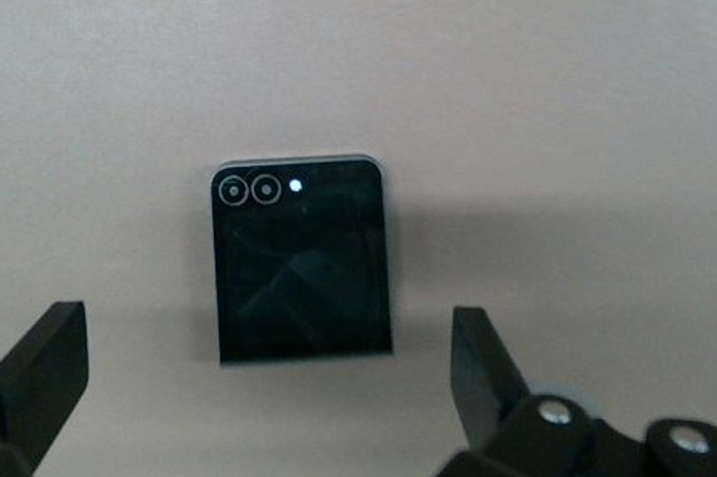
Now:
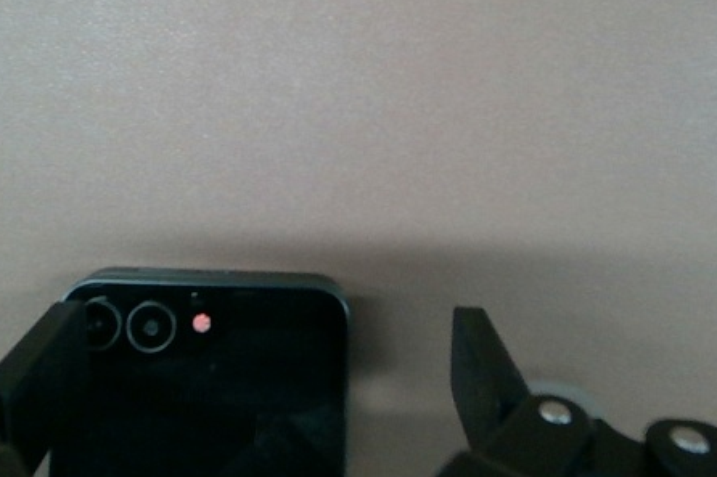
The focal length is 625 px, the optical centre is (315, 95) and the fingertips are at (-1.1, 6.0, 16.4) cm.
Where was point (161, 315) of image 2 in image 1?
[271, 182]
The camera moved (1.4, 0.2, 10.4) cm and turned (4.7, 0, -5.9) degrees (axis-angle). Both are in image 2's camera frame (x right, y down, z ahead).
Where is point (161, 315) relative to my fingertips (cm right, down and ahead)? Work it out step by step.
Match in image 1: (271, 182)
Lens distortion: small
With the camera's turn undone = (271, 182) rotated by (-4.7, 0, 5.9) degrees = (259, 230)
Disparity in x = 259 − 161 = 98 px
Pixels from centre = 259 − 315 = -56 px
Depth = (focal length × move right − pixels from centre × move ahead) ÷ disparity = (625 × 1.4 − (-56) × 10.4) ÷ 98 = (875 − (-582.4)) ÷ 98 = 1457.4 ÷ 98 = 14.9 cm
Right of the camera = (x − centre x) × depth ÷ focal length = (161 − 315) × 14.9 ÷ 625 = -3.7 cm
Down from the camera = (y − centre y) × depth ÷ focal length = (315 − 95) × 14.9 ÷ 625 = 5.2 cm
Offset = (right, down, depth) − fingertips = (-3.7, 5.2, 14.9) − (-1.1, 6.0, 16.4) = (-2.6, -0.8, -1.5) cm
If I closed now, would that point be between the fingertips? maybe
